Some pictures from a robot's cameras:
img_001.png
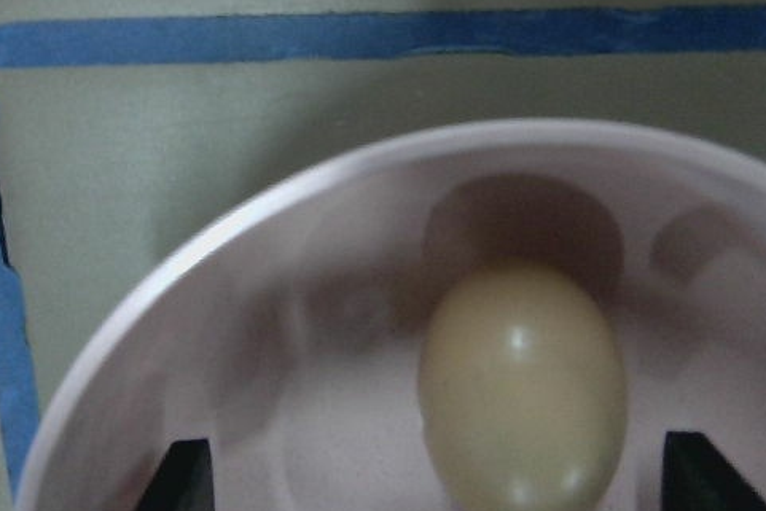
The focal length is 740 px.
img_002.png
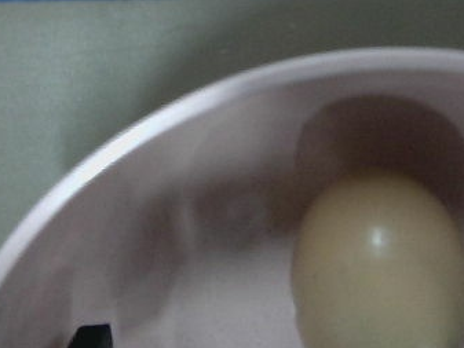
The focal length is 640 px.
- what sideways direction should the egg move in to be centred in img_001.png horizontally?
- left
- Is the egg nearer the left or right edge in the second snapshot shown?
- right
